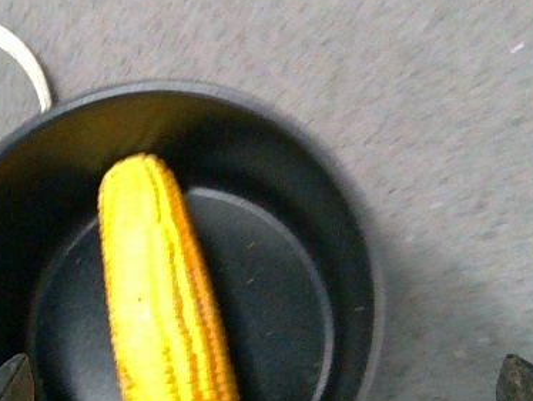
The picture puts the corn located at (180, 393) at a depth of 21.7 cm.
To face the corn head-on, the hand should translate 1.8 cm left and 8.9 cm down.
